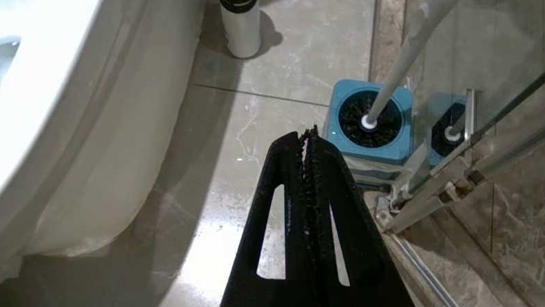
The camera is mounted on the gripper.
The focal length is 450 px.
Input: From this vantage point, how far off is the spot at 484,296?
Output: 58.9 centimetres
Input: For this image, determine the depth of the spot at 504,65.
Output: 32.6 centimetres
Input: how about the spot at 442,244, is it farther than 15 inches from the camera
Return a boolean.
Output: True
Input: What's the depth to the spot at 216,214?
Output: 66.7 centimetres
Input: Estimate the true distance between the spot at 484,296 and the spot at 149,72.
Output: 54.0 centimetres
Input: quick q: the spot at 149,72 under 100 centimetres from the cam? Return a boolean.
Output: True
